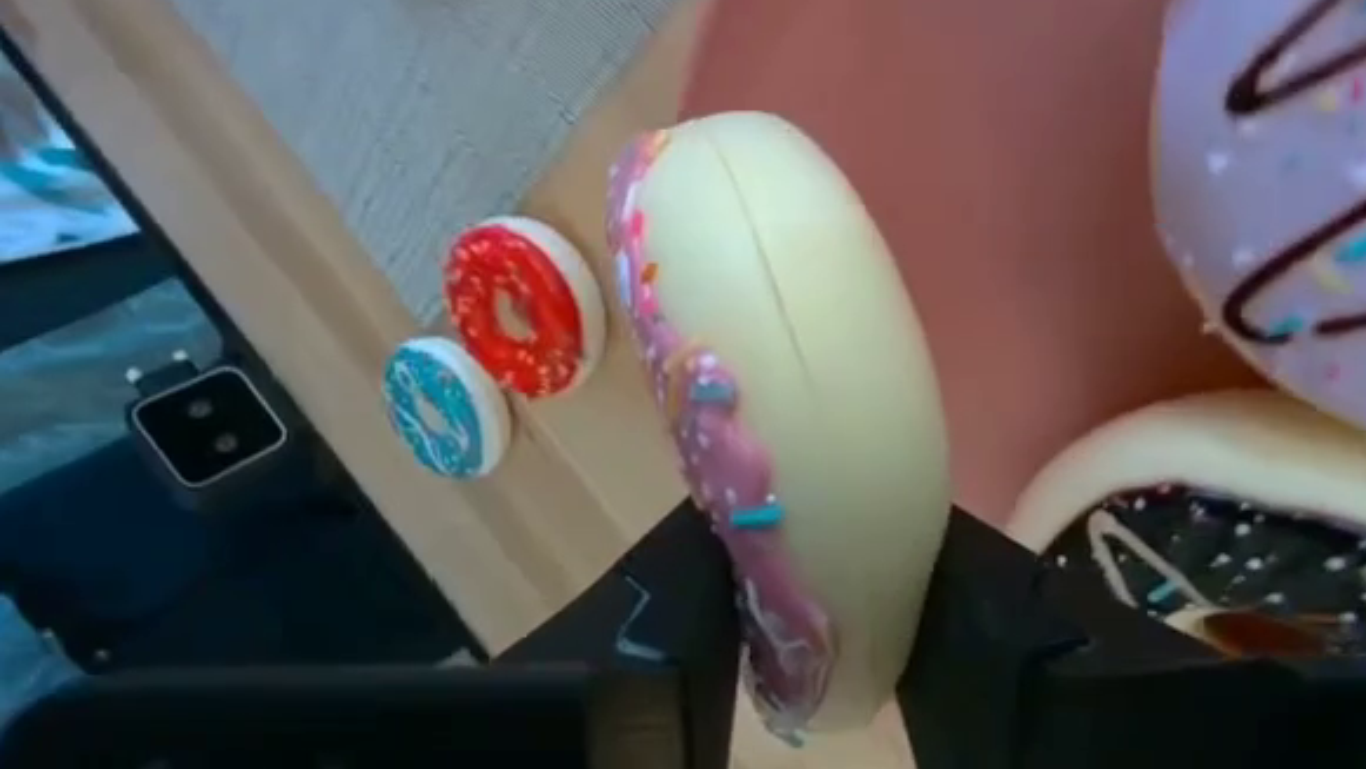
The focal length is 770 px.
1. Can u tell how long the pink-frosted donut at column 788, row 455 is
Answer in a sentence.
From one end to the other, the pink-frosted donut at column 788, row 455 is roughly 6.7 centimetres.
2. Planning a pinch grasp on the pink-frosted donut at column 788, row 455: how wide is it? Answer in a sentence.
To fit around the pink-frosted donut at column 788, row 455, the fingers should spread 2.8 centimetres.
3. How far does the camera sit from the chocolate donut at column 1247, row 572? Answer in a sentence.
Judging by eye, the chocolate donut at column 1247, row 572 is 10.2 centimetres from the camera.
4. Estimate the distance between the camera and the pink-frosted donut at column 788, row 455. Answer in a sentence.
Along the camera's viewing axis, the pink-frosted donut at column 788, row 455 is 7.4 centimetres out.
